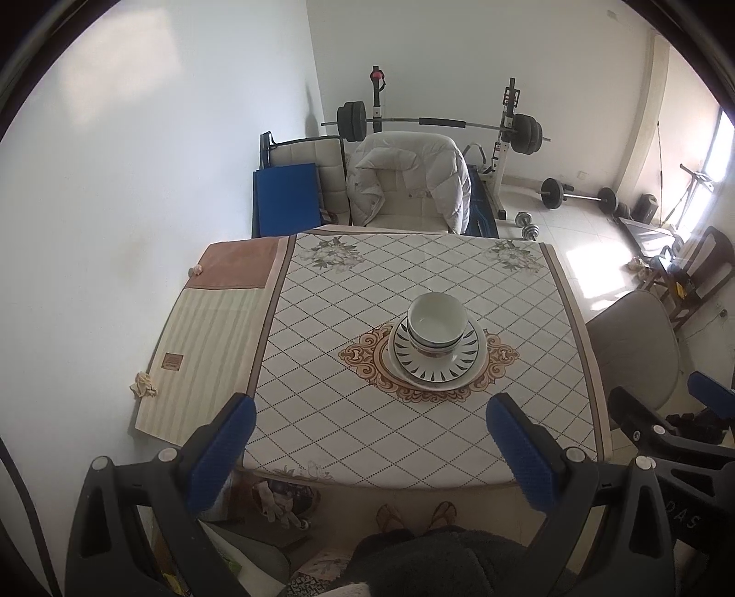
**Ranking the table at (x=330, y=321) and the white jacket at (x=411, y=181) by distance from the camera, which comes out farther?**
white jacket

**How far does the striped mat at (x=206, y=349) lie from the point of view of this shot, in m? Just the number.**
0.65

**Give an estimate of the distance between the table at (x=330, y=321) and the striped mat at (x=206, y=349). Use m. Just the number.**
0.35

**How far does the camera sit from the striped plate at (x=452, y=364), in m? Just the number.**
0.56

